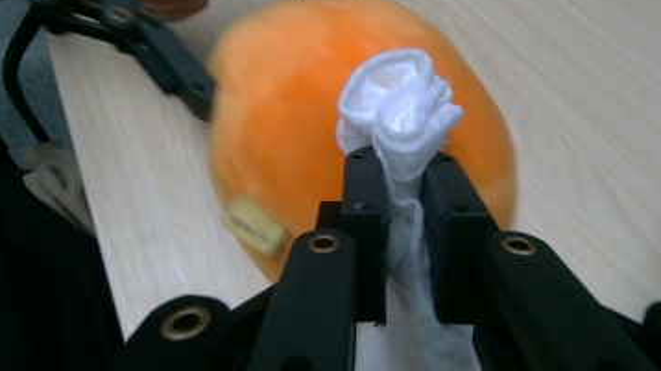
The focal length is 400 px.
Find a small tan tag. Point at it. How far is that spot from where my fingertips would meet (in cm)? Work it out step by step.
Where the fingertips would meet: pixel (389, 172), depth ≈ 11.2 cm
Small tan tag: pixel (259, 231), depth ≈ 11.4 cm
Forward = object depth - fingertip depth = 11.4 - 11.2 = 0.2 cm
Right of the fingertips ≈ -3.7 cm
Down from the fingertips ≈ 1.7 cm
Total distance = √(forward² + right² + down²) = √(0.2² + (-3.7)² + 1.7²) = 4.1 cm
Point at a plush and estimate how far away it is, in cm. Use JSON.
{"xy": [288, 52], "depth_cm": 13.7}
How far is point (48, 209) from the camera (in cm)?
30.4
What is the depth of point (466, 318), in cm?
7.6
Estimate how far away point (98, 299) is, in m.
0.265
